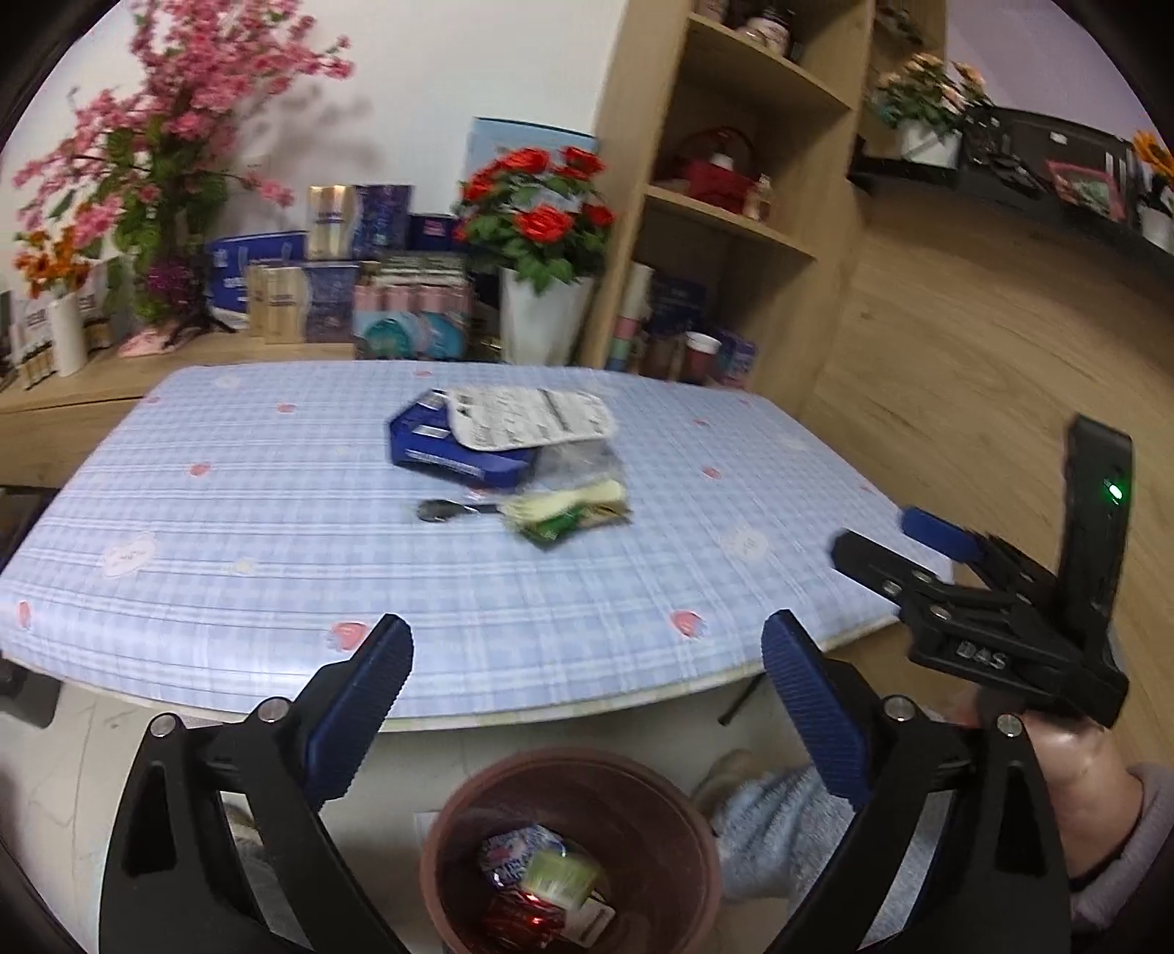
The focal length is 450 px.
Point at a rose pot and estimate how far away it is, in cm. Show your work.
Pixel: (540, 326)
Endpoints: (501, 315), (581, 324)
Size in pixels = sqrt((581 - 501)^2 + (324 - 315)^2) = 81 px
Actual size: about 14.6 cm
Depth = focal length * actual size / size in pixels = 450 * 14.6 / 81 = 81.1 cm
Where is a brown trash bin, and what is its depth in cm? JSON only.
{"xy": [605, 803], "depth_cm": 41.4}
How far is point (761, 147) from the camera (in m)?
0.847
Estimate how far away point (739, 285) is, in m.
1.019
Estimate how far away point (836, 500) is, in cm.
59.4
